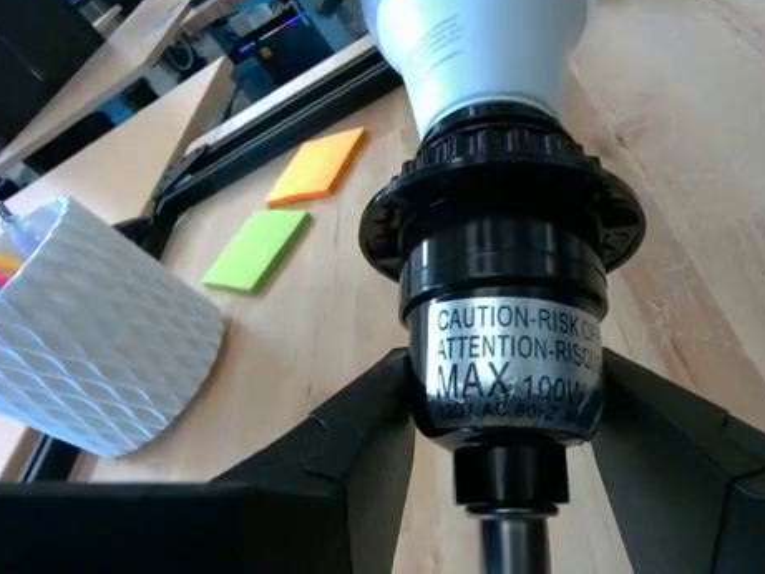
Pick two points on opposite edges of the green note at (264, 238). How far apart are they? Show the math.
Actual size ≈ 7.2 cm
Edge pixels: (227, 287), (286, 210)
Apparent size = √((286 − 227)² + (287 − 210)²) = 97 px
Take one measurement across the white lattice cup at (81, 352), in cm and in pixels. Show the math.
Actual size ≈ 11.4 cm
Edge pixels: (1, 292), (172, 419)
Apparent size = √((172 − 1)² + (419 − 292)²) = 213 px
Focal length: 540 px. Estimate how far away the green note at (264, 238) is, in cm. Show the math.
Distance = focal length × actual size / apparent size = 540 × 7.2 / 97 = 40.1 cm
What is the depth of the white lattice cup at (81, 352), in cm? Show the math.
Distance = focal length × actual size / apparent size = 540 × 11.4 / 213 = 28.9 cm
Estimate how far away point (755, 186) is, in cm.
23.7
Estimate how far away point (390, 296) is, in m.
0.308
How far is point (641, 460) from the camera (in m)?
0.080
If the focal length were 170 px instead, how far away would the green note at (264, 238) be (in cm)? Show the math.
Distance = focal length × actual size / apparent size = 170 × 7.2 / 97 = 12.6 cm
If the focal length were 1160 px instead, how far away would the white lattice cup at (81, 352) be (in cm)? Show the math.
Distance = focal length × actual size / apparent size = 1160 × 11.4 / 213 = 62.1 cm
